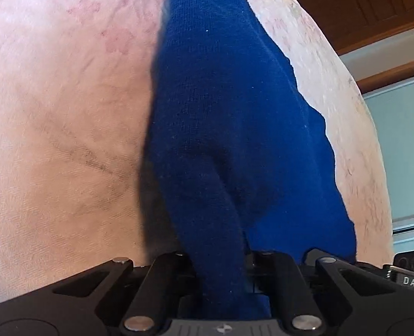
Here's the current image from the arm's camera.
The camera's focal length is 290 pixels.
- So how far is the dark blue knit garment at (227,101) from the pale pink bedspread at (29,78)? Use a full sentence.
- The dark blue knit garment at (227,101) and the pale pink bedspread at (29,78) sit about 3.5 inches from each other.
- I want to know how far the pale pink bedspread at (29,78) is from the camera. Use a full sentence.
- In this image, the depth of the pale pink bedspread at (29,78) is roughly 3.5 inches.
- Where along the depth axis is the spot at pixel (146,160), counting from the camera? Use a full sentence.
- The z-distance from the camera to the spot at pixel (146,160) is 4.9 inches.
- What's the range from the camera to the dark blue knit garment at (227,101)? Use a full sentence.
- Seen from the camera, the dark blue knit garment at (227,101) lies at a depth of 5.2 inches.
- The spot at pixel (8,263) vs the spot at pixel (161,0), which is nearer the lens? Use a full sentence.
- When the spot at pixel (8,263) and the spot at pixel (161,0) are compared by distance to the camera, the closer is the spot at pixel (8,263).
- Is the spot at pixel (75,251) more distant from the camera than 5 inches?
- No.
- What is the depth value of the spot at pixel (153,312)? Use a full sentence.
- Seen from the camera, the spot at pixel (153,312) lies at a depth of 2.5 inches.
